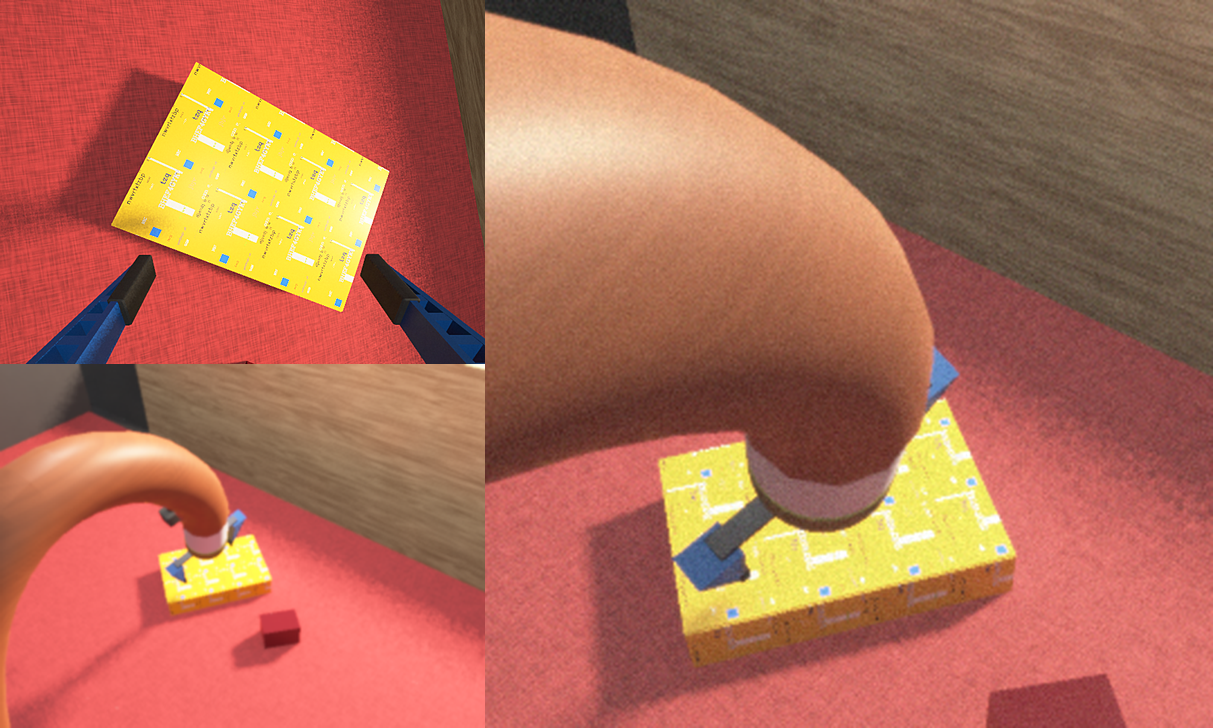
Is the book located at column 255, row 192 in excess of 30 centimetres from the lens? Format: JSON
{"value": false}
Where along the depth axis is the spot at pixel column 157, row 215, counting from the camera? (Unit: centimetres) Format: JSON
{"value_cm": 13.6}
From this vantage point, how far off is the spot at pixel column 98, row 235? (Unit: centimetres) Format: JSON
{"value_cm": 15.8}
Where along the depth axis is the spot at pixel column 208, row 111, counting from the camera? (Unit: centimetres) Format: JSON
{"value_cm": 14.7}
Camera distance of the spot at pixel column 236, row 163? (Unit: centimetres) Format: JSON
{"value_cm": 15.0}
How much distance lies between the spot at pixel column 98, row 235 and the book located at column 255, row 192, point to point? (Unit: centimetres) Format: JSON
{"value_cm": 13.1}
